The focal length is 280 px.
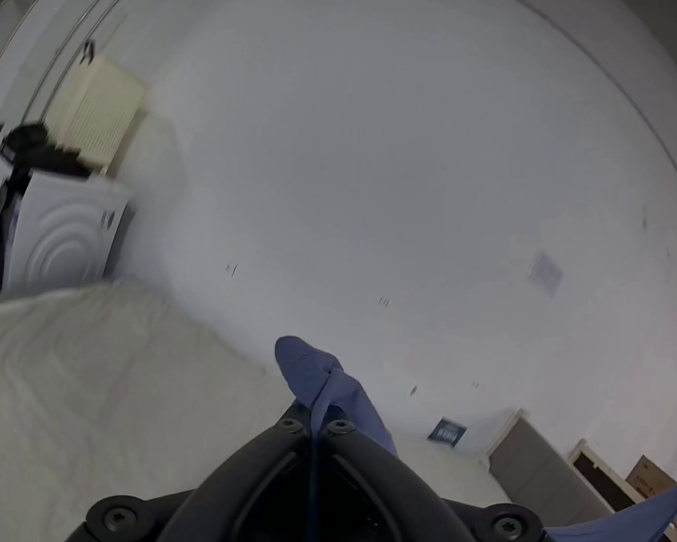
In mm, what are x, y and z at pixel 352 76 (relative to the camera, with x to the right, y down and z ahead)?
(79, -889, 1088)

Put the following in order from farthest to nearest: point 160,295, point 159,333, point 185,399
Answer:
1. point 160,295
2. point 159,333
3. point 185,399

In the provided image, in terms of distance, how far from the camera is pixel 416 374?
1169 mm

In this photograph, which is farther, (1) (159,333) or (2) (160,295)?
(2) (160,295)

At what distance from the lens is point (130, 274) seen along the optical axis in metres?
1.158

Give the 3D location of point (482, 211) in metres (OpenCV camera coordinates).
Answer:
(0.640, -0.268, 1.125)

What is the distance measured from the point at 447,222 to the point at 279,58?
1105mm

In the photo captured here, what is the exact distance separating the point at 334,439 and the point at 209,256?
1218 millimetres

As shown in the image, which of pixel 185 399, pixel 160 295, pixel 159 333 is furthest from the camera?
pixel 160 295

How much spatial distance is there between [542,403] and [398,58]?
192.3 centimetres

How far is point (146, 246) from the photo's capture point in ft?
3.781

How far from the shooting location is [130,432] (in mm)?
418

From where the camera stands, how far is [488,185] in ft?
3.661

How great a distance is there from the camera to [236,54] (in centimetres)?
108.7

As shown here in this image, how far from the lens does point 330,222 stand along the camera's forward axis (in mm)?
1140

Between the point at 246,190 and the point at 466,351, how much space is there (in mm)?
1215

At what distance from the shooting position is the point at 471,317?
1.155 m

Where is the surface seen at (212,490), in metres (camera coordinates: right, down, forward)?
(-0.031, 0.054, 0.050)

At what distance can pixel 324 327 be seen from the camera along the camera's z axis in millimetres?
1160

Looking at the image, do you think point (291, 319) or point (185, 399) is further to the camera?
point (291, 319)

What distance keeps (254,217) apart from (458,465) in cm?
142.7

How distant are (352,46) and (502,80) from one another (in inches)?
30.67
